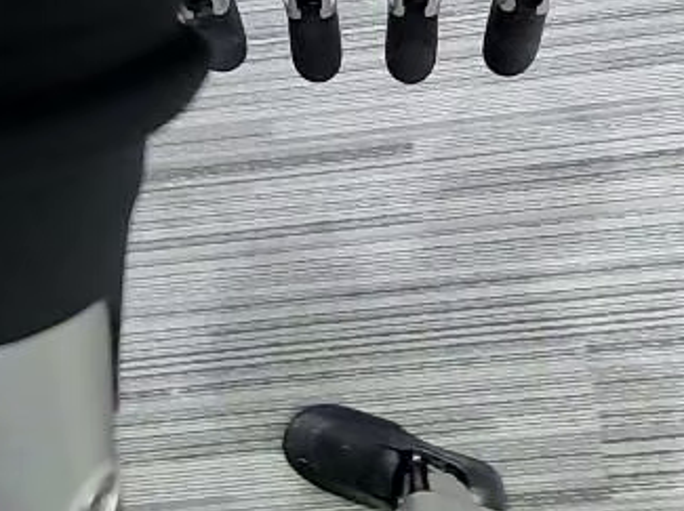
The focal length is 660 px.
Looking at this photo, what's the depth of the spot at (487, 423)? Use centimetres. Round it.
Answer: 56 centimetres
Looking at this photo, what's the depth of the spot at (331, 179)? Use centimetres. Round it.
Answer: 62 centimetres
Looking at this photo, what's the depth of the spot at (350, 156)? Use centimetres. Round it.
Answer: 62 centimetres
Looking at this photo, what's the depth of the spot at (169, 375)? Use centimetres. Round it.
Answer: 60 centimetres
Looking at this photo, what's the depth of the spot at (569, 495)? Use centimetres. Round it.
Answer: 55 centimetres
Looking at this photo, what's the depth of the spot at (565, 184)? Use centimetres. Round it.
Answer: 59 centimetres
